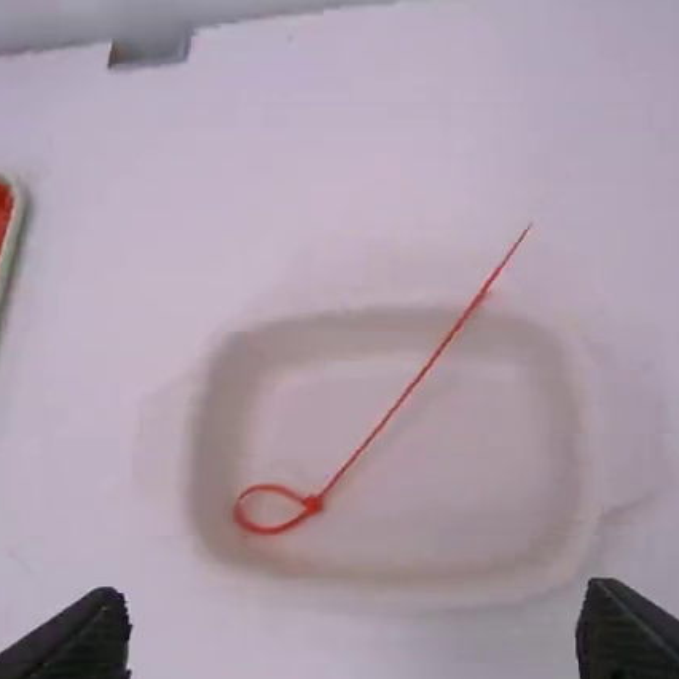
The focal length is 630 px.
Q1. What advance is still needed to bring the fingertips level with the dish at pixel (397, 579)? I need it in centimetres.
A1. Roughly 15.4 cm.

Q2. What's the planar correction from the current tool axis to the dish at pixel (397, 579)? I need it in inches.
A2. Move 0.8 in right and 5.3 in down.

